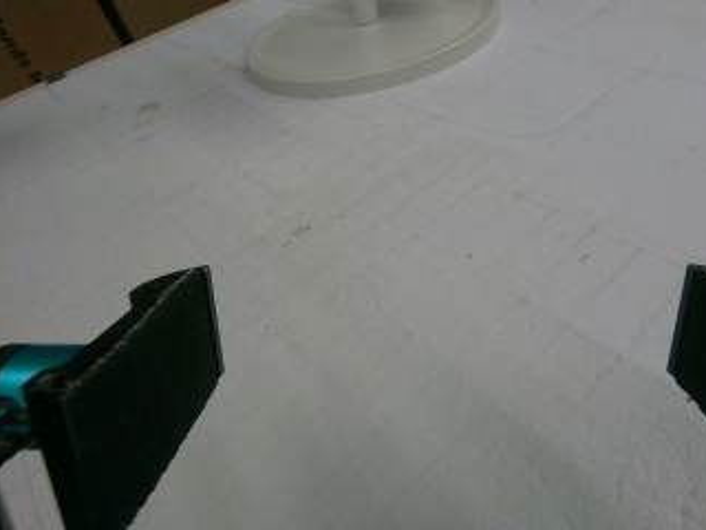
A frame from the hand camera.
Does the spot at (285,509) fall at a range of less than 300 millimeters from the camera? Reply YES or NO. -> YES
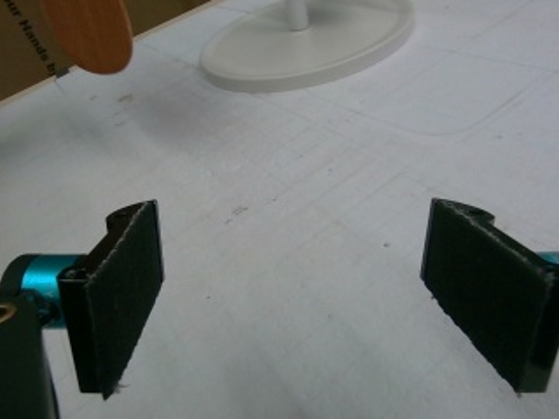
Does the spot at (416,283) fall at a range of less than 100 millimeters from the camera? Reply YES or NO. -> NO
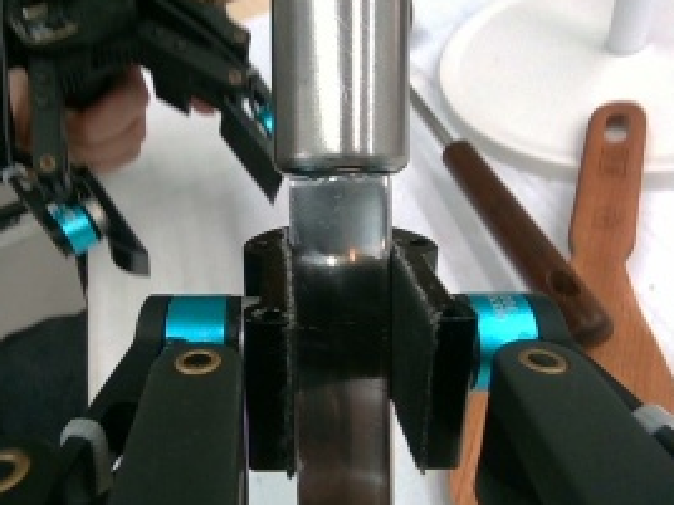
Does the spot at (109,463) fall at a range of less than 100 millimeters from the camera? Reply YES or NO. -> YES
